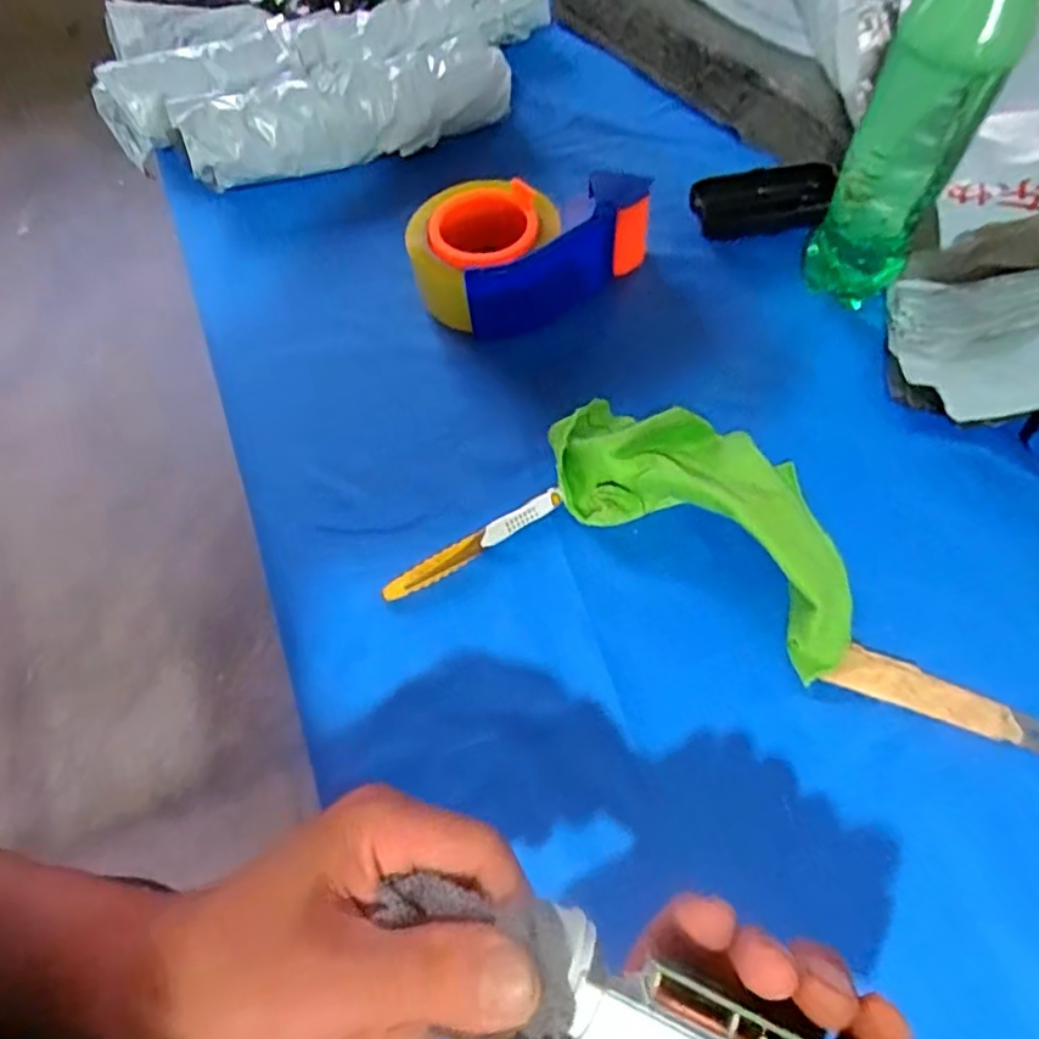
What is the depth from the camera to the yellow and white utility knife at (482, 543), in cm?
38.4
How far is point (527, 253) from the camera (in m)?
0.442
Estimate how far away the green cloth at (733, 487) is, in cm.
37.7
